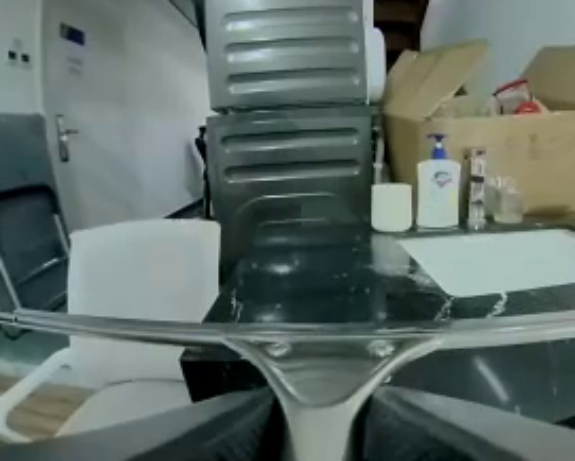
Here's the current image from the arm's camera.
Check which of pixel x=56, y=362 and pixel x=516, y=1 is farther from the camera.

Pixel x=516, y=1.

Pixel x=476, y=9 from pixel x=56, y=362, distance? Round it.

2.4 metres.

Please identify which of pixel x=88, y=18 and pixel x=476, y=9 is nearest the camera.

Pixel x=476, y=9.

